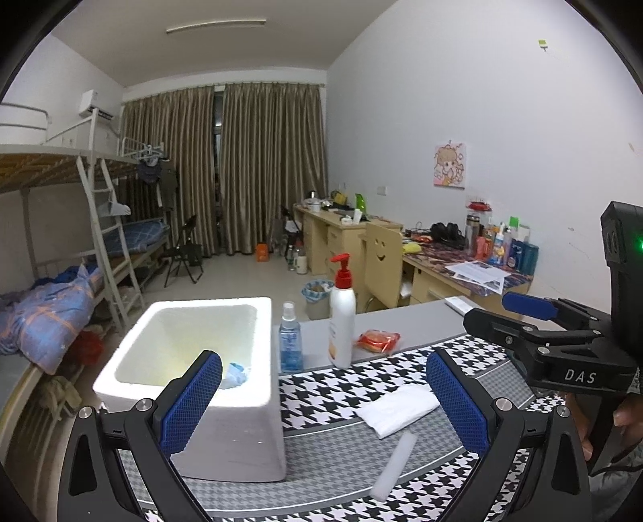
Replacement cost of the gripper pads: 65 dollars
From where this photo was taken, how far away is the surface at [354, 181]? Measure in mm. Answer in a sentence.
The surface at [354, 181] sits about 2803 millimetres away.

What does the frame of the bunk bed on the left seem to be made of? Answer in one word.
Metal

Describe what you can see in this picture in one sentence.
Black gripper jaws with blue pads reach over a table holding a white box, bottles and a white cloth, in a dorm-like room with bunk beds, desks and drawn curtains.

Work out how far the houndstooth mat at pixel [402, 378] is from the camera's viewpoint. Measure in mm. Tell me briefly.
Depth: 390 millimetres.

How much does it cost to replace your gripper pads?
65 dollars

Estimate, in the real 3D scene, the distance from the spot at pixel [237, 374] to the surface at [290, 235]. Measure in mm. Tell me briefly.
Best guess: 3022 millimetres.

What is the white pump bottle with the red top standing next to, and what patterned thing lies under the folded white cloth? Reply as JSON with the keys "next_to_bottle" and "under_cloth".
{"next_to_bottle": "red packet", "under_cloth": "black and white patterned mat"}

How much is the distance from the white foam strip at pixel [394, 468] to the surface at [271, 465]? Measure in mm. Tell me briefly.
147 millimetres or so.

